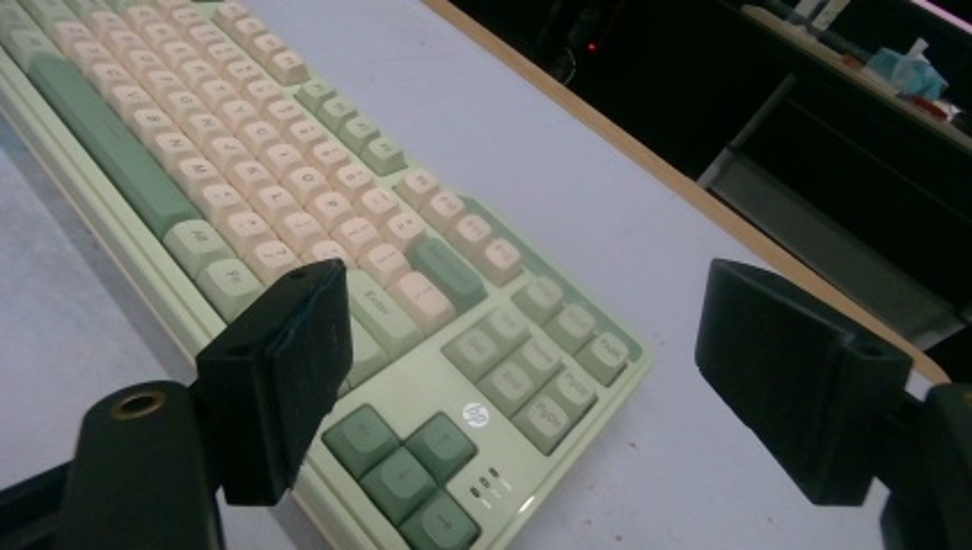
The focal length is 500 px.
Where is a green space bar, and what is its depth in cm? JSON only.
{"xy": [140, 177], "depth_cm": 19.9}
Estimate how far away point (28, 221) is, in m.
0.199
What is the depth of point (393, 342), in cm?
18.9
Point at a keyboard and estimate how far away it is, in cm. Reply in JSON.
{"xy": [234, 177], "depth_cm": 21.8}
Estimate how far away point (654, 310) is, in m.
0.314
